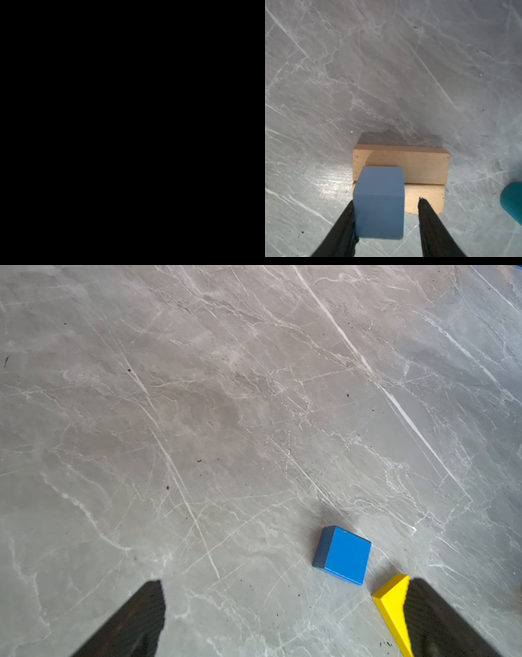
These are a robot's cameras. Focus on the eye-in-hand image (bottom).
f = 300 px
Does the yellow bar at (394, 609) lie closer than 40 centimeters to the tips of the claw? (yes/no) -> yes
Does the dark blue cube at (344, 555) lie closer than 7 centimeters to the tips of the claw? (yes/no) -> no
